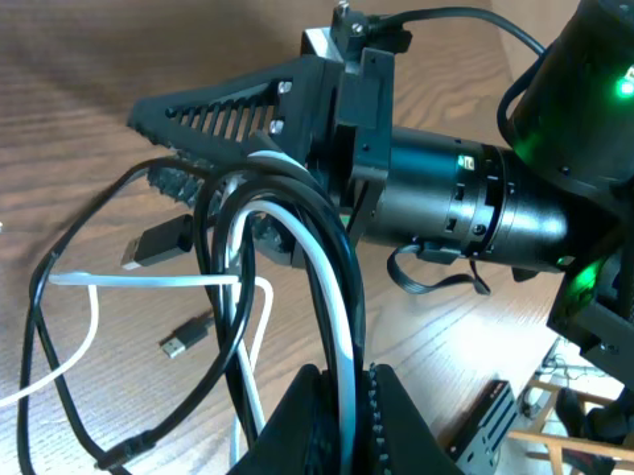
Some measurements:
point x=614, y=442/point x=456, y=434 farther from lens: point x=614, y=442
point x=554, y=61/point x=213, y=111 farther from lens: point x=213, y=111
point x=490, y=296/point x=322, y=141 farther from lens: point x=490, y=296
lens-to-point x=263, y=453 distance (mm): 61
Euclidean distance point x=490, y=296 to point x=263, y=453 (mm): 649
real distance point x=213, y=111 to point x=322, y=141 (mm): 51
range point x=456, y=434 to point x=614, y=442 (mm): 1406
